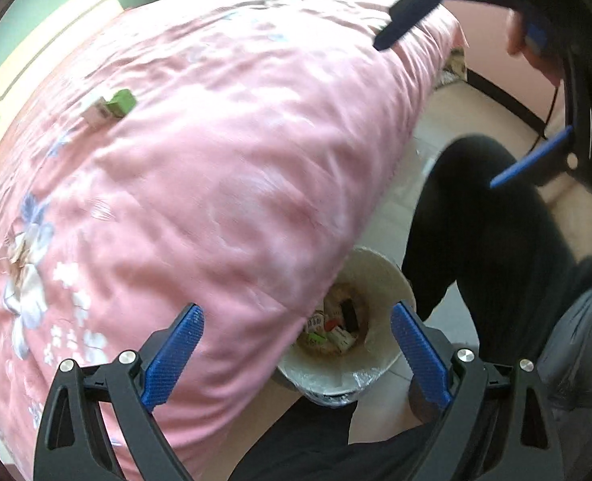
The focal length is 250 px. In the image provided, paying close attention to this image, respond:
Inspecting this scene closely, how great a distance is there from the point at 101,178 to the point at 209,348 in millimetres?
201

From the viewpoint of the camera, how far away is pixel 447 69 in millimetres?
559

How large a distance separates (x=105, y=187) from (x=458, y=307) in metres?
0.846

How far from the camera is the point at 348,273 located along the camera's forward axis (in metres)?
0.525

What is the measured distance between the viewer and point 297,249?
0.188 m

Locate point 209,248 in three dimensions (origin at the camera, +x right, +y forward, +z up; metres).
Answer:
(-0.058, 0.158, -0.006)

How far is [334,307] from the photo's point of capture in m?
0.621

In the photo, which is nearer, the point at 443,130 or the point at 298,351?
the point at 298,351

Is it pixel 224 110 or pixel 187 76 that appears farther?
pixel 187 76

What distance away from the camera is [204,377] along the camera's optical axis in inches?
5.95

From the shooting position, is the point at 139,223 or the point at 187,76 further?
the point at 187,76

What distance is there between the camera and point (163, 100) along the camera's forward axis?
0.227m

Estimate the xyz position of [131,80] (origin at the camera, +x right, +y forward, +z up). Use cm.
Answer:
(-27.0, 27.0, 26.0)

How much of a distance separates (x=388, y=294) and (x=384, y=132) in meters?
0.316

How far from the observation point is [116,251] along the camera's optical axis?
0.501 ft

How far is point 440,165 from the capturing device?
0.324 meters

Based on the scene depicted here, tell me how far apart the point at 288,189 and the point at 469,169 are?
10.10 inches

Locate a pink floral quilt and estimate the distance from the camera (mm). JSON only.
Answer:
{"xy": [215, 192], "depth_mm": 163}
